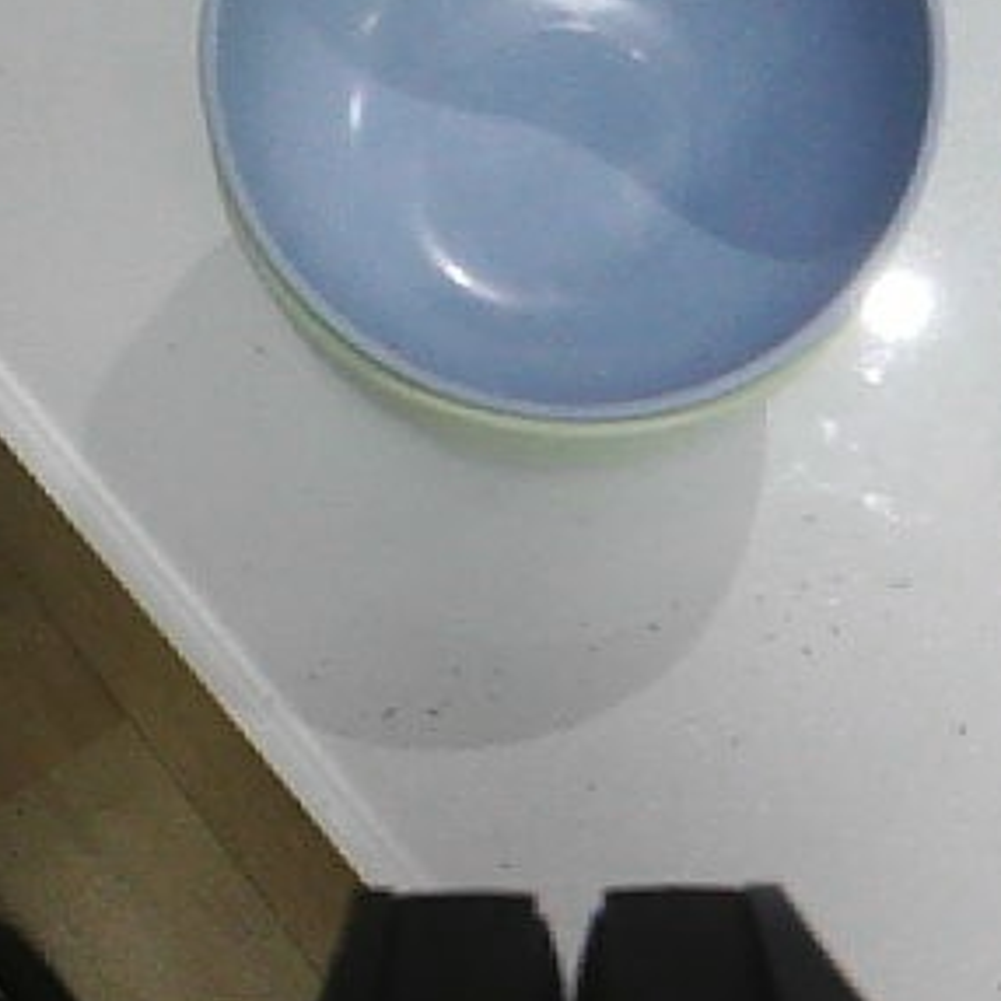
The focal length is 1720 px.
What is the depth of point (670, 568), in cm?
35.8
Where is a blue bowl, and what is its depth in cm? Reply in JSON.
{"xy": [568, 33], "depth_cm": 36.7}
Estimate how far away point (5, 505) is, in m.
1.194
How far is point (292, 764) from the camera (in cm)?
34.1
